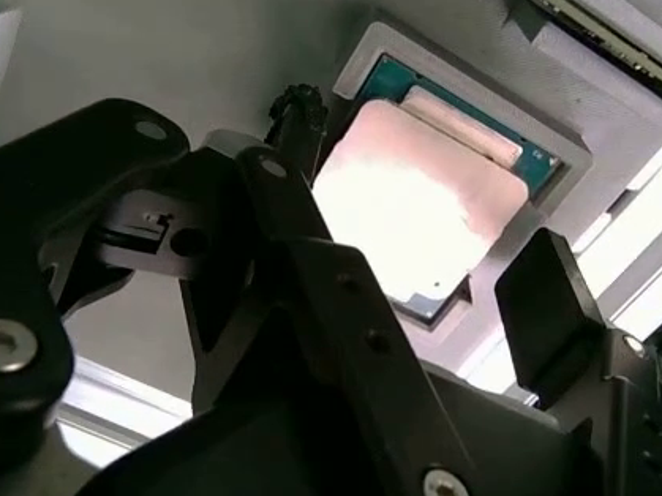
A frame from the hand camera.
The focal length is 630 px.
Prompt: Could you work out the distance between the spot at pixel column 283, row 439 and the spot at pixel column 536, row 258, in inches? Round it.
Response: 3 inches.

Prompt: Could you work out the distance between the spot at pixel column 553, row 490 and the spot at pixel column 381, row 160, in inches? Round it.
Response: 3 inches.

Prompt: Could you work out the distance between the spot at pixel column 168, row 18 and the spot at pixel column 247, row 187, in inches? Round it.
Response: 2 inches.

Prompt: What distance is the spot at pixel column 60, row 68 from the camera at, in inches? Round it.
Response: 6 inches.

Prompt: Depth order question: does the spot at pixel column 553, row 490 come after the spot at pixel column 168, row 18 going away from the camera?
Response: No.

